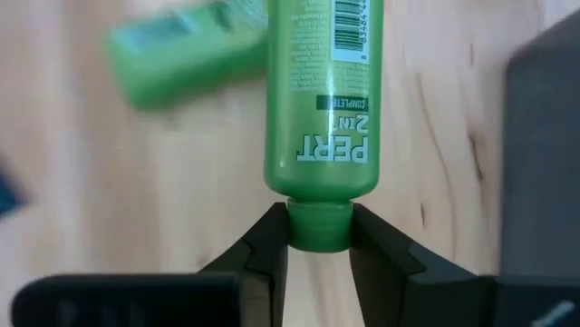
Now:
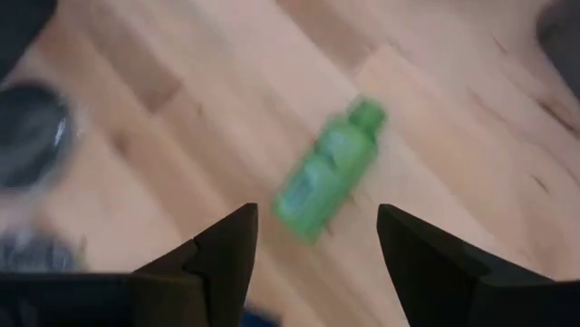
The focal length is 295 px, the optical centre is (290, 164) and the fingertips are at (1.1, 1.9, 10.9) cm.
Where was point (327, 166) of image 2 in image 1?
[215, 22]
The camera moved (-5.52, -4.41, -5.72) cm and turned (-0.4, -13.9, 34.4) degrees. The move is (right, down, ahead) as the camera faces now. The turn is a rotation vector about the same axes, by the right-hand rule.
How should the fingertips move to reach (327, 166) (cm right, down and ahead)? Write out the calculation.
In image 1: (215, 22)
Lens distortion: small
Corrected for the turn = (215, 22) rotated by (0.4, 13.9, -34.4) degrees = (221, 72)
Shift in x = 221 − 327 = -106 px
Pixels from centre = 221 − 290 = -69 px
Depth = (focal length × move right − pixels from centre × move ahead) ÷ shift = (295 × (-5.52) − (-69) × (-5.72)) ÷ (-106) = (-1628.4 − 394.68) ÷ (-106) = -2023.08 ÷ (-106) = 19.1 cm
Right of the camera = (x − centre x) × depth ÷ focal length = (327 − 290) × 19.1 ÷ 295 = 2.4 cm
Down from the camera = (y − centre y) × depth ÷ focal length = (166 − 164) × 19.1 ÷ 295 = 0.1 cm
Offset = (right, down, depth) − fingertips = (2.4, 0.1, 19.1) − (1.1, 1.9, 10.9) = (1.3, -1.8, 8.2) cm
Between the fingers? no
